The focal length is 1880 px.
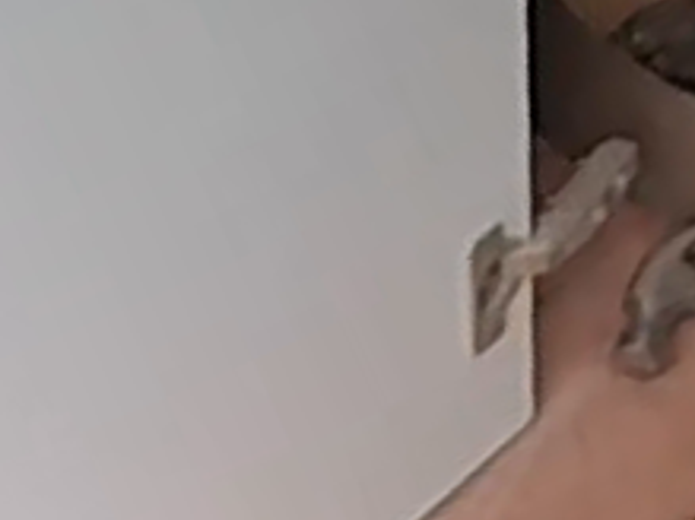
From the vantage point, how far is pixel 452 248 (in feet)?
2.485

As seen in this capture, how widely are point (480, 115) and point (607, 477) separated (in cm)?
20.7

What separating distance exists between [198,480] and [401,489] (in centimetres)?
11.5

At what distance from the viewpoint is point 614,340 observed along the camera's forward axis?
887mm

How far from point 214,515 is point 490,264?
155 mm

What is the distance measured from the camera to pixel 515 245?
784 millimetres

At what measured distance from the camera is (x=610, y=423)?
0.865 metres

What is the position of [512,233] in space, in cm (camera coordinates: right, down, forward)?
(6.7, -1.1, 78.1)

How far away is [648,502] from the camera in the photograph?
851 mm

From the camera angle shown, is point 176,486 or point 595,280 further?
point 595,280

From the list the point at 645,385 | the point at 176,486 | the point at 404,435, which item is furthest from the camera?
the point at 645,385

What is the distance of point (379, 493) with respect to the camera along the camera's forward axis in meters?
0.789

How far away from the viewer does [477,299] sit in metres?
0.781

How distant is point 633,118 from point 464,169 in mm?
209

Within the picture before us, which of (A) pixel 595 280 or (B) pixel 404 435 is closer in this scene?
(B) pixel 404 435

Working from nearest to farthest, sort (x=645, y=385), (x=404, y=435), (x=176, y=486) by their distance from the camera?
1. (x=176, y=486)
2. (x=404, y=435)
3. (x=645, y=385)

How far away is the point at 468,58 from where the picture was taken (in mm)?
710

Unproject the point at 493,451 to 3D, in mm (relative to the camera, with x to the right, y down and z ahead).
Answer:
(63, 84, 829)

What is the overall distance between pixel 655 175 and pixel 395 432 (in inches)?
9.04

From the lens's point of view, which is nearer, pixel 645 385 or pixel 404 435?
pixel 404 435

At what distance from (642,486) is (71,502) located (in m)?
0.299

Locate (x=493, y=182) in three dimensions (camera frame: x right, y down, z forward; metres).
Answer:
(0.057, -0.031, 0.754)

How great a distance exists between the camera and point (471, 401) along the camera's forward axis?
80.4 centimetres
